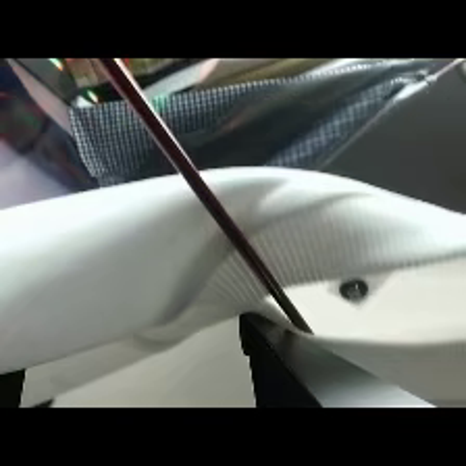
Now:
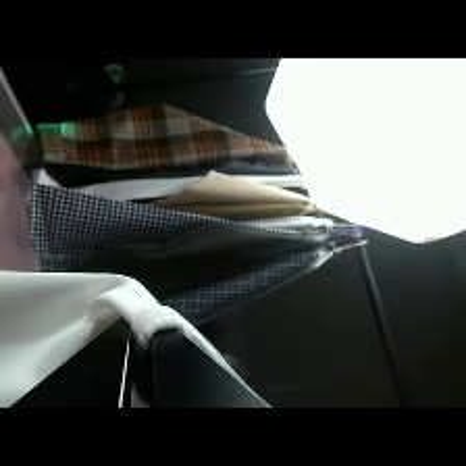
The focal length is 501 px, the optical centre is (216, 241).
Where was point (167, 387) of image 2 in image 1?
on the gripper
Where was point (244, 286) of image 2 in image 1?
[314, 143]
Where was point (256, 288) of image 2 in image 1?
[329, 142]
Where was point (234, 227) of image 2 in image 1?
[283, 84]
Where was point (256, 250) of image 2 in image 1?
[318, 100]
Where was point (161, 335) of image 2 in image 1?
on the gripper
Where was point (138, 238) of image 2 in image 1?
[186, 129]
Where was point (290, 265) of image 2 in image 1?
[362, 104]
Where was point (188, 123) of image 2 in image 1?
out of view
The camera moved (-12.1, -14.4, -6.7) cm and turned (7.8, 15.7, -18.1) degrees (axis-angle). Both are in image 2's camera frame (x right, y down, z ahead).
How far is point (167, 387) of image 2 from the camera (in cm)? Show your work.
Match in image 1: it moves with the camera, so can't triangulate
Estimated depth ≈ 11.0 cm
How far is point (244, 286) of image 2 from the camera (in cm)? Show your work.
Match in image 1: (314, 143)
Lens distortion: small
Corrected for the turn = (314, 143) rotated by (-7.8, -15.7, 18.1) degrees = (191, 226)
Disparity in y = 226 - 286 = -60 px
Pixels from centre = 226 - 241 = -15 px
Depth = (focal length × move down - pixels from centre × move ahead) / disparity = (501 × (-14.4) - (-15) × (-6.7)) / (-60) = (-7214.4 - 100.5) / (-60) = -7314.9 / (-60) = 121.9 cm
